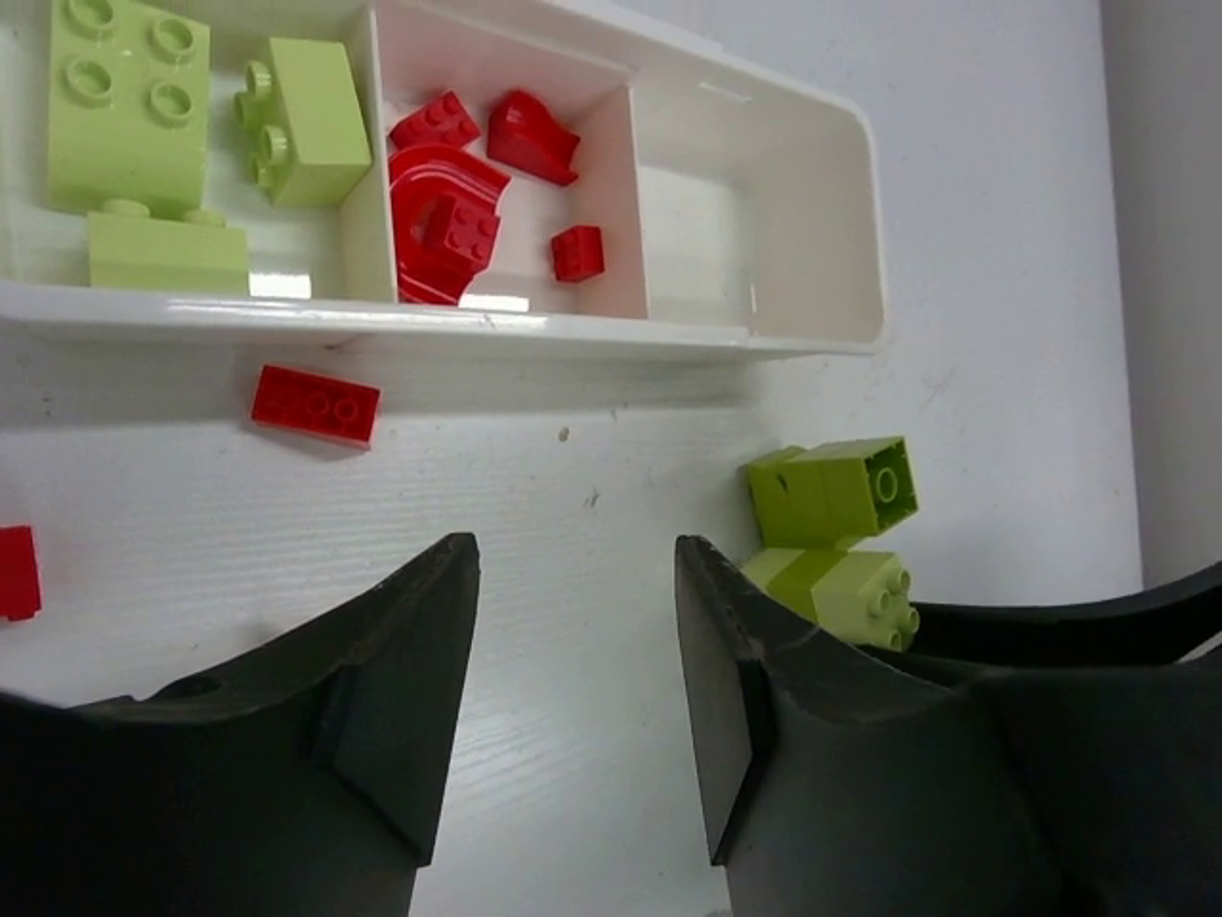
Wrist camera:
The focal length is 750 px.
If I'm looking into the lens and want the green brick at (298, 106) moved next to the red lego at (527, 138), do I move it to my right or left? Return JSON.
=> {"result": "left"}
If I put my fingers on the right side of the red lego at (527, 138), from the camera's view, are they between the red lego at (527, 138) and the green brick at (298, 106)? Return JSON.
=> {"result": "no"}
